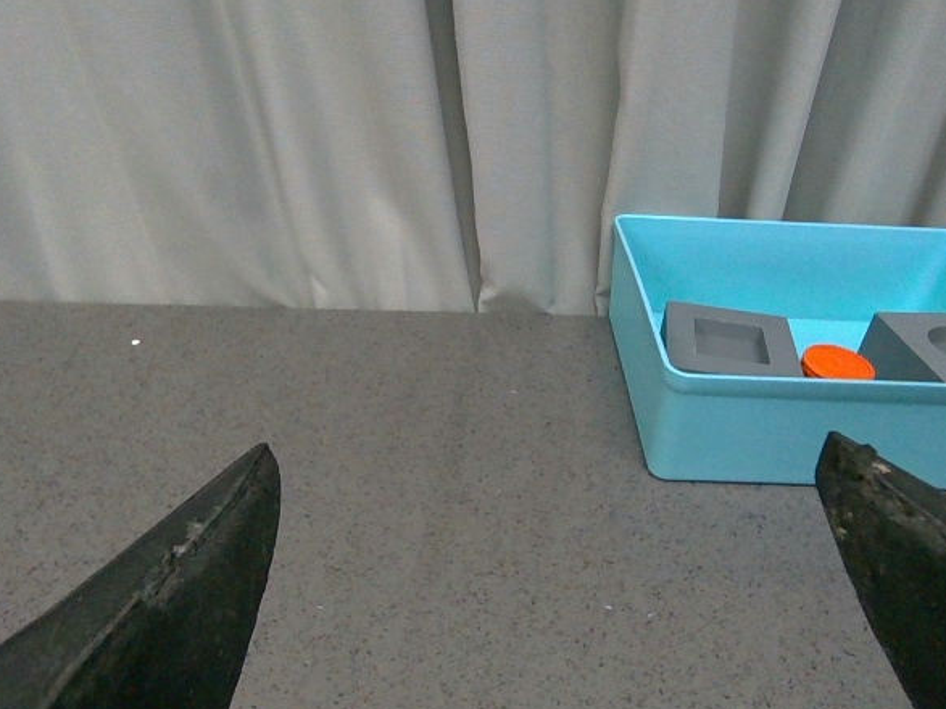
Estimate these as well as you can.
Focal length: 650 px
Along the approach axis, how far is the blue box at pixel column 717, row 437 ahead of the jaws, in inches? 10.2 inches forward.
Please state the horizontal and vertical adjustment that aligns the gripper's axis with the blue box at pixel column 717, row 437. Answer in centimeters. Move the gripper 14.9 centimeters to the right and 20.2 centimeters down.
